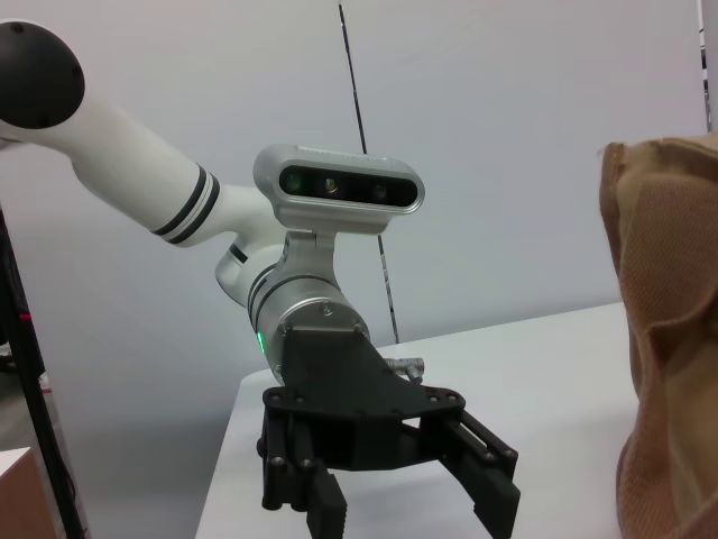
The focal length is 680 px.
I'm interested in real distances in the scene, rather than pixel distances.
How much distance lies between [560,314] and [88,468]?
2.030 feet

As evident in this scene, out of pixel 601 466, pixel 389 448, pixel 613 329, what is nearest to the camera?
pixel 389 448

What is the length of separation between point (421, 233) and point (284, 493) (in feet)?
1.917

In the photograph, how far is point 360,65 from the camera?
782 mm

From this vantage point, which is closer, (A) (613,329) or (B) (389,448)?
(B) (389,448)

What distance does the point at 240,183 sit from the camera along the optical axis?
800mm

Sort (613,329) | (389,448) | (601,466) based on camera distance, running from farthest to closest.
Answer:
1. (613,329)
2. (601,466)
3. (389,448)

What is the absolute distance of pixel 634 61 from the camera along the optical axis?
80.6 cm

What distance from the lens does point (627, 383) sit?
0.625 meters

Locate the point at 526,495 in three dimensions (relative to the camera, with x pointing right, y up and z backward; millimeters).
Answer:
(113, -158, -481)

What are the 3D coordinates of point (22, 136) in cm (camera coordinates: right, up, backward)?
(-22.5, 8.8, -44.9)

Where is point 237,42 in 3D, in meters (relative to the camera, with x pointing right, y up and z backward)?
(-0.145, 0.257, -0.766)

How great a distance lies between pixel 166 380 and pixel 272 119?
0.341m

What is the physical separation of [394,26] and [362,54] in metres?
0.047

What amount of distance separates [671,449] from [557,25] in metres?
0.631

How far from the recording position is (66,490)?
1.656m

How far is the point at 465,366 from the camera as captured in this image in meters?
0.735

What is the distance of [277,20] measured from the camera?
2.508 feet

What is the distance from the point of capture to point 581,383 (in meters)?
0.642

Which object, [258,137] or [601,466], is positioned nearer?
[601,466]

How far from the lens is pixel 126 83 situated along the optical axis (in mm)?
767

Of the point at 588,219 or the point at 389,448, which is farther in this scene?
the point at 588,219

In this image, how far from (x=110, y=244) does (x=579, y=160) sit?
567 mm
